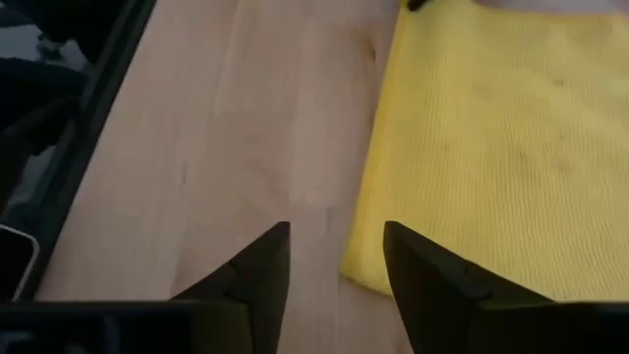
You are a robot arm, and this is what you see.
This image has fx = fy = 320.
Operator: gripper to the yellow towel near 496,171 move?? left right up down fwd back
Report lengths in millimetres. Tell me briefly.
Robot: You'd move 77mm to the right, 5mm up and 49mm forward.
